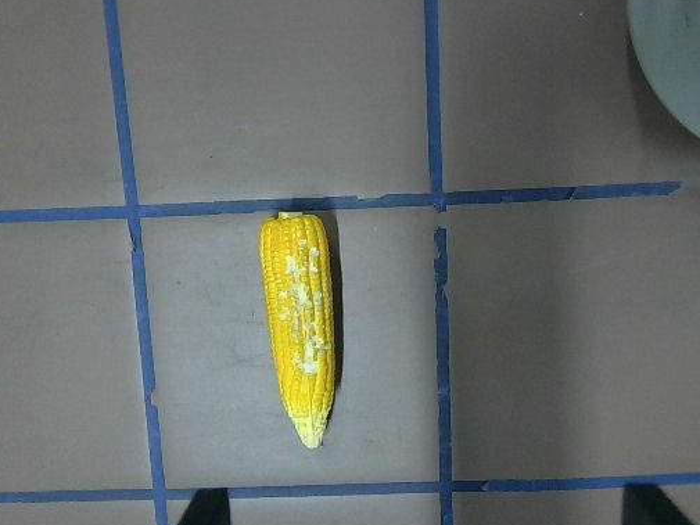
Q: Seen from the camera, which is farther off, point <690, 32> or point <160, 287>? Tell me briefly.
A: Point <160, 287>, I'd say.
